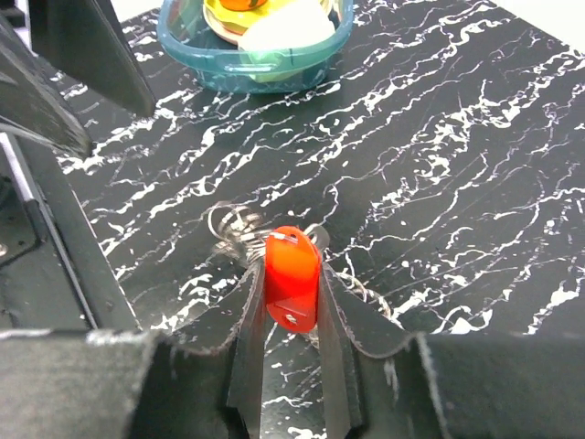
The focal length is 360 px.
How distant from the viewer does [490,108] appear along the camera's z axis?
1.557ft

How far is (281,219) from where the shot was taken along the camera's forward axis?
40.5 centimetres

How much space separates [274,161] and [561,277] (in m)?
0.336

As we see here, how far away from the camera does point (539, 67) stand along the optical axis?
20.04 inches

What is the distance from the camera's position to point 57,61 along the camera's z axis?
0.624ft

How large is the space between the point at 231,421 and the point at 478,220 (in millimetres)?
393

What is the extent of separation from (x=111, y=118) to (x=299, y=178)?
0.280 m

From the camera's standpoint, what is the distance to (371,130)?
1.519 ft

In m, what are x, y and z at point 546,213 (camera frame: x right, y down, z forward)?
(0.280, -0.011, 0.397)

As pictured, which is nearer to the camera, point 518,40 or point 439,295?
point 439,295

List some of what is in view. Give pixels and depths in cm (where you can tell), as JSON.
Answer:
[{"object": "red key", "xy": [292, 277], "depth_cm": 13.5}, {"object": "rings", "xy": [233, 219]}]

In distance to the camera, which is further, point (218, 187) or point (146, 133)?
point (146, 133)

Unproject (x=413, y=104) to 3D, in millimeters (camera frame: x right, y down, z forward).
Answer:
(159, -160, 482)

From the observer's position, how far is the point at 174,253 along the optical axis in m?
0.389

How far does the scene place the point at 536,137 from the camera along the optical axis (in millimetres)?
449

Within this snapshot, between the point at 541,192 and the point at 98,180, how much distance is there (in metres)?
0.530

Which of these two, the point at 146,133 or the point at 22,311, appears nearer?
the point at 22,311

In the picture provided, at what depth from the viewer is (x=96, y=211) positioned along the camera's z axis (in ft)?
1.373
